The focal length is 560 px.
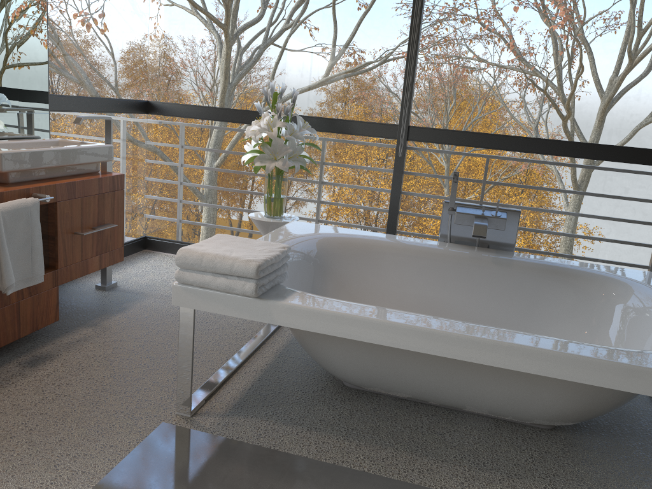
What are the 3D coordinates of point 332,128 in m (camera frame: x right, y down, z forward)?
(0.04, -0.71, 3.66)

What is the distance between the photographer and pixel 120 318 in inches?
114

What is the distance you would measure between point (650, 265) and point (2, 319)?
19.9ft

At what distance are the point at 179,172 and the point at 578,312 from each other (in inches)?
270

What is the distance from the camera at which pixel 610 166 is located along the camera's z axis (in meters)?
4.73

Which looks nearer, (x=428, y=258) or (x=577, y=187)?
(x=428, y=258)

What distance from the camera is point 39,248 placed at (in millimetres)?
2349

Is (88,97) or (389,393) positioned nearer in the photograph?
(389,393)

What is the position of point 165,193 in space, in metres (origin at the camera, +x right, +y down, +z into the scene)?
(-10.23, -2.87, 36.06)

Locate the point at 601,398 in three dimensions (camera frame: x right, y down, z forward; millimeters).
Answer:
(952, 554, 1953)

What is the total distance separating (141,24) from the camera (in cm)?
618

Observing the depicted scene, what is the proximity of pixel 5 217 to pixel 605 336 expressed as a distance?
2.56m

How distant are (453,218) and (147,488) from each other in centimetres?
201

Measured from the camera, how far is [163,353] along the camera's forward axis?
2553mm

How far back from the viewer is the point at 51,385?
7.21 ft

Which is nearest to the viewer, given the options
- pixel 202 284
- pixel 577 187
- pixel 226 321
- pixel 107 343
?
pixel 202 284

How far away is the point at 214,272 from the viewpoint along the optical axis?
1.93 metres

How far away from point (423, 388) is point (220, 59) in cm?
1597

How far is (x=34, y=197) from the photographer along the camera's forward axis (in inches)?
94.0

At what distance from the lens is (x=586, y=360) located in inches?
65.1

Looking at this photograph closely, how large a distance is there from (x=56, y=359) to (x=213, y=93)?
42.3m

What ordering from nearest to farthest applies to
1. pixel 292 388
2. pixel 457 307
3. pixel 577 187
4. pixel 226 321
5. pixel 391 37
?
1. pixel 292 388
2. pixel 457 307
3. pixel 226 321
4. pixel 391 37
5. pixel 577 187

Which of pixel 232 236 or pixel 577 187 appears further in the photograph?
pixel 577 187
